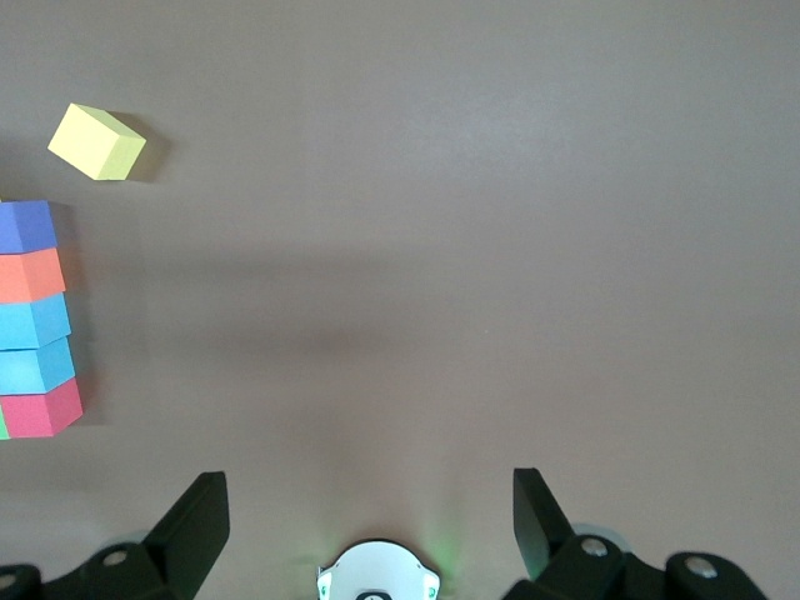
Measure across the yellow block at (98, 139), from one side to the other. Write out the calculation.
True size ≈ 7.4 cm
Opposite edges: (82, 170), (111, 116)
Size in pixels = √((111 − 82)² + (170 − 116)²) = 61 px
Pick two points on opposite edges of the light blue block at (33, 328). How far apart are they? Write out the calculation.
True size ≈ 5.8 cm
Opposite edges: (29, 303), (37, 348)
Size in pixels = √((37 − 29)² + (348 − 303)²) = 46 px
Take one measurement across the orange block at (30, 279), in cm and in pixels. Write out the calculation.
True size ≈ 5.7 cm
Opposite edges: (27, 254), (33, 300)
Size in pixels = √((33 − 27)² + (300 − 254)²) = 46 px
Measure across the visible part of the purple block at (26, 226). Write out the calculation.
True size ≈ 6.1 cm
Opposite edges: (26, 202), (28, 252)
Size in pixels = √((28 − 26)² + (252 − 202)²) = 50 px
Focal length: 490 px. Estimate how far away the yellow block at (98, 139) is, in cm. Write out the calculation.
Depth = focal length × true size ÷ size in pixels = 490 × 7.4 ÷ 61 = 59.4 cm
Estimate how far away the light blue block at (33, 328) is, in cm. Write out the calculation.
Depth = focal length × true size ÷ size in pixels = 490 × 5.8 ÷ 46 = 61.8 cm
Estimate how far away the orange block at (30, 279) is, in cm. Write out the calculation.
Depth = focal length × true size ÷ size in pixels = 490 × 5.7 ÷ 46 = 60.7 cm
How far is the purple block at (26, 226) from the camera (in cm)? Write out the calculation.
Depth = focal length × true size ÷ size in pixels = 490 × 6.1 ÷ 50 = 59.8 cm
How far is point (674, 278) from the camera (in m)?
0.637
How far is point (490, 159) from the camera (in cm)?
60.4
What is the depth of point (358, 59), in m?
0.577
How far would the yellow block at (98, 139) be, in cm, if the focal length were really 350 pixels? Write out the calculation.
Depth = focal length × true size ÷ size in pixels = 350 × 7.4 ÷ 61 = 42.5 cm
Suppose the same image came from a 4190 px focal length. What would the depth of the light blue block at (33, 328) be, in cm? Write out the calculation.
Depth = focal length × true size ÷ size in pixels = 4190 × 5.8 ÷ 46 = 528.3 cm
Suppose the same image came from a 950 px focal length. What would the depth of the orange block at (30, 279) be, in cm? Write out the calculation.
Depth = focal length × true size ÷ size in pixels = 950 × 5.7 ÷ 46 = 117.7 cm
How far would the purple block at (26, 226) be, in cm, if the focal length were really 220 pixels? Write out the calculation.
Depth = focal length × true size ÷ size in pixels = 220 × 6.1 ÷ 50 = 26.8 cm
